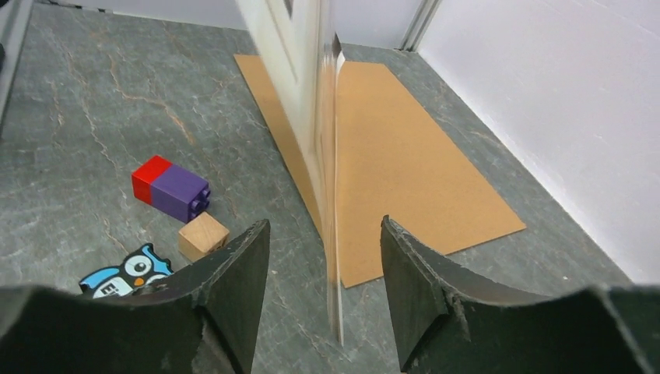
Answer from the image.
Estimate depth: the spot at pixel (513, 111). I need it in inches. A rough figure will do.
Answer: 25 in.
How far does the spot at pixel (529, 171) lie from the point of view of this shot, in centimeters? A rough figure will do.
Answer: 60 cm.
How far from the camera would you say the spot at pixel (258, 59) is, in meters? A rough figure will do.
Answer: 0.54 m.
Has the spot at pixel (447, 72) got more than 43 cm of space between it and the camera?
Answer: Yes.
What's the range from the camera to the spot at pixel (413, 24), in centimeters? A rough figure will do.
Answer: 80 cm.
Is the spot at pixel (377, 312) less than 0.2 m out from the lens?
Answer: No.
